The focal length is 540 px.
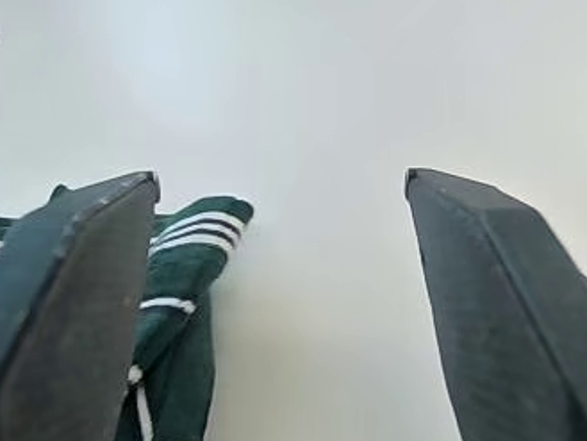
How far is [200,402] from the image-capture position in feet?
0.423

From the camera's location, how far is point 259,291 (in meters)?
0.142

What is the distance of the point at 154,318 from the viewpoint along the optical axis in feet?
0.451

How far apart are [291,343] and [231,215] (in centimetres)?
4.1

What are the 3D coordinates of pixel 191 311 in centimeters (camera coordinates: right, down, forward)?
(-2.6, 2.3, 13.8)

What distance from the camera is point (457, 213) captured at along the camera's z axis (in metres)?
0.078

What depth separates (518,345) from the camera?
0.063 metres

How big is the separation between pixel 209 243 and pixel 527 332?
9.8cm

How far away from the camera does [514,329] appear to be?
6.3 centimetres

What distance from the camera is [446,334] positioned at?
0.087m

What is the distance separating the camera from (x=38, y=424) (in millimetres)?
60

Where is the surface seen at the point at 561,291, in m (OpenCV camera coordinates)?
(0.030, 0.008, 0.063)

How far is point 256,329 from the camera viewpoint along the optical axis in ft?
0.447

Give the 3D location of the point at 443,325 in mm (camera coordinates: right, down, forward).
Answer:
(23, 16, 88)
